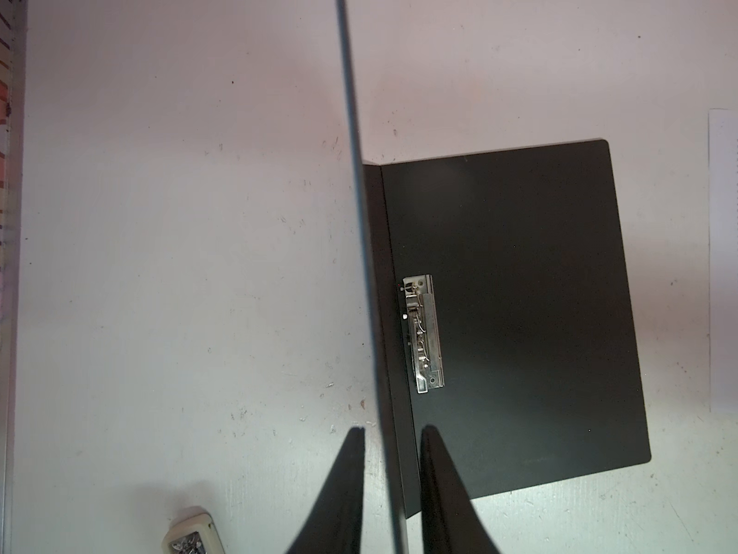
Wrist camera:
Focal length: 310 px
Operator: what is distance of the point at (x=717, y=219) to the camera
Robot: About 12.0 inches
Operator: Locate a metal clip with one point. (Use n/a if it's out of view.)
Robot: (x=423, y=333)
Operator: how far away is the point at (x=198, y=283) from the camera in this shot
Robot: About 11.5 inches
